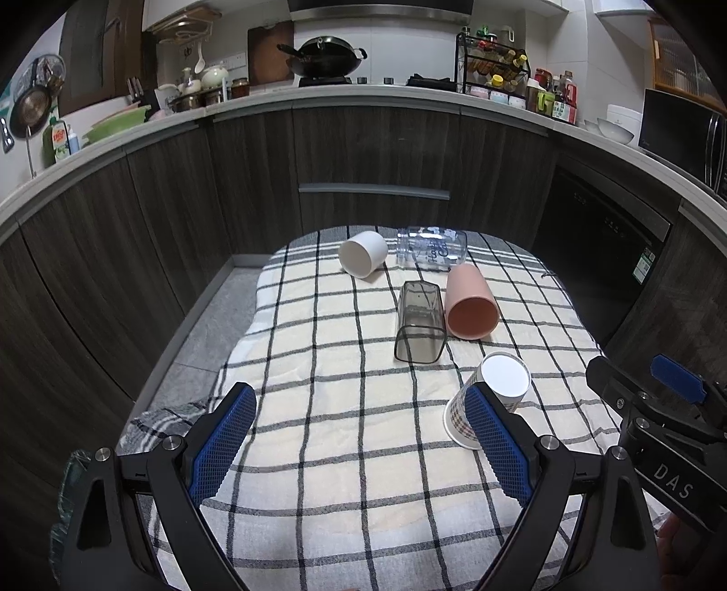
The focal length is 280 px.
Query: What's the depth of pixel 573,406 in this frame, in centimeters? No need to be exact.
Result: approximately 28 centimeters
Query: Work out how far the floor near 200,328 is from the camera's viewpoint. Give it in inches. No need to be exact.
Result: approximately 41 inches
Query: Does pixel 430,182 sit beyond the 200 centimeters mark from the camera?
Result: no
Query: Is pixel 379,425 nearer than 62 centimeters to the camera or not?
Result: yes
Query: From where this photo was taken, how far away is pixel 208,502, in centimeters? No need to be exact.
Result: approximately 20 centimeters
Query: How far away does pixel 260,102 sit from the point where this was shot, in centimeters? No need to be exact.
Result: approximately 76 centimeters
